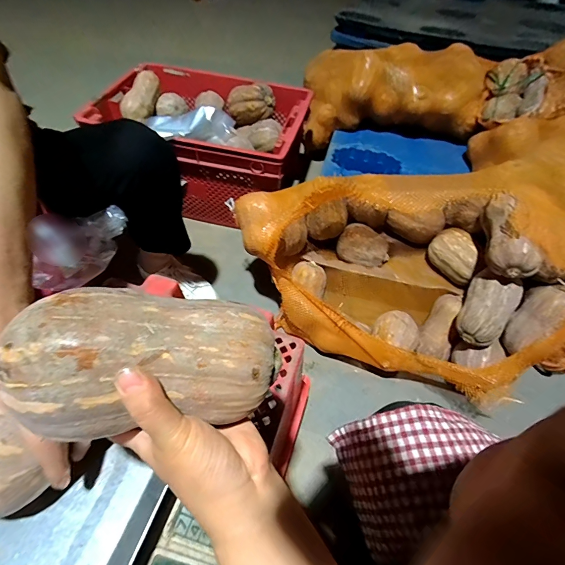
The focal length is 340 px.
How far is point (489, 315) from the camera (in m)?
0.672
